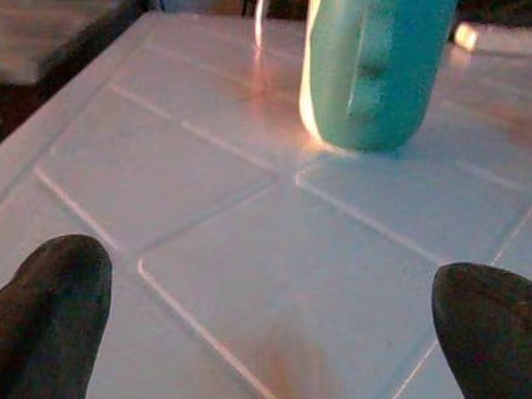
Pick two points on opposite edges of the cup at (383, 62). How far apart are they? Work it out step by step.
Physical size ≈ 7.1 cm
Edge pixels: (306, 47), (435, 73)
Size in pixels = √((435 - 306)² + (73 - 47)²) = 132 px
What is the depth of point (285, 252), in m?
0.211
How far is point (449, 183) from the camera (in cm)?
27.8
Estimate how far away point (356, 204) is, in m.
0.250
